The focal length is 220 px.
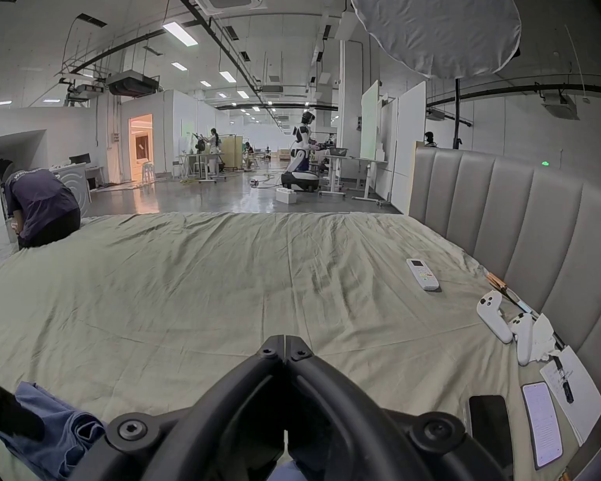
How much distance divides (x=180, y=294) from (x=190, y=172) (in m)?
6.553

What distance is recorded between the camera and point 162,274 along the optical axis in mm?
464

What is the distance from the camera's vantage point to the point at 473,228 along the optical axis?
1.957ft

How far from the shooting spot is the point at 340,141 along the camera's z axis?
5.136m

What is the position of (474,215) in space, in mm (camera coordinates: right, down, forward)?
(577, -82, 588)

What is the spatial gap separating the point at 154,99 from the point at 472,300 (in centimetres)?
811.4

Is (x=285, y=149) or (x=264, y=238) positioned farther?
(x=285, y=149)

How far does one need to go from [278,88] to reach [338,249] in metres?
7.677

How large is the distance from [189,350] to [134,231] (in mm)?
679

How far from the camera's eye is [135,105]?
16.131 feet

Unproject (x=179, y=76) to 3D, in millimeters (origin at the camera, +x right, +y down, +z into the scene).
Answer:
(-3866, -5414, 5254)

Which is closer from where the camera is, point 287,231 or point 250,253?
point 250,253

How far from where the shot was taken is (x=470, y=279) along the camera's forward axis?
0.494 meters

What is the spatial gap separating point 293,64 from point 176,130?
4384 mm

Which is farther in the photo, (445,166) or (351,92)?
(351,92)

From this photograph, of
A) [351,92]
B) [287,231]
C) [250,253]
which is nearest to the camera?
[250,253]

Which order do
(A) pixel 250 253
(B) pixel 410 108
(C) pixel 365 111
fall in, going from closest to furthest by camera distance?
(A) pixel 250 253 < (B) pixel 410 108 < (C) pixel 365 111

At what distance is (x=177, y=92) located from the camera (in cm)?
522.3

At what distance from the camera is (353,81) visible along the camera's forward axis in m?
4.694

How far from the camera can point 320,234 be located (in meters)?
0.758

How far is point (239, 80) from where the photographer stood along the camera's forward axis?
6017mm

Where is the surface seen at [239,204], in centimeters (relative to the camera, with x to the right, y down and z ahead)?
(-93.2, -55.3, 328.1)

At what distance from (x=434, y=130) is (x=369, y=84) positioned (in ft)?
13.002
